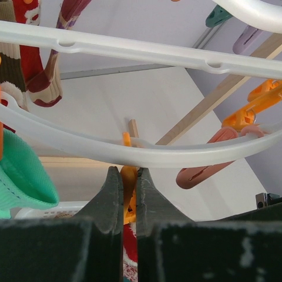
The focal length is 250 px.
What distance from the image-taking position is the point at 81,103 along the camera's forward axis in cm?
70.5

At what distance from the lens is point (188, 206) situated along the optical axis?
69.5 cm

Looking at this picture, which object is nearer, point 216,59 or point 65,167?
point 216,59

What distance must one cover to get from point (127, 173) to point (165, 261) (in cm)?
10.0

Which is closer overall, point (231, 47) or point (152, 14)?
point (152, 14)

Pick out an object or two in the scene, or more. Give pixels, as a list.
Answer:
- mint sock (1,182)
- pale pink peg (204,170)
- hanger (131,155)
- orange peg (128,193)

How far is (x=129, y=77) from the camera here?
33.26 inches

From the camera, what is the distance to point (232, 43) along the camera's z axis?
0.890 metres

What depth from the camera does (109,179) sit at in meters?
0.118

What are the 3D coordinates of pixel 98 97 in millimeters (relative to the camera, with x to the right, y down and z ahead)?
(-126, -127, 740)

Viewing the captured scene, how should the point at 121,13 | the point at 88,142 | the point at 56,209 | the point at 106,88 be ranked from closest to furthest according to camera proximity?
the point at 88,142 → the point at 56,209 → the point at 121,13 → the point at 106,88

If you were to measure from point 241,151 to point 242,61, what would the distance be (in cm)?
6.6

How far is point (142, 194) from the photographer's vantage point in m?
0.100

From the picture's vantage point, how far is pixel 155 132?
30.48 inches

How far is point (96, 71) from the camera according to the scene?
790mm

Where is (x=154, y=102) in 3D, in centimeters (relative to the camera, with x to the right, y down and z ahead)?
(4.5, -12.7, 83.8)

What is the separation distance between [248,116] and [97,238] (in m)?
0.188

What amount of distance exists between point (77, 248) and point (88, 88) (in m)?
0.741
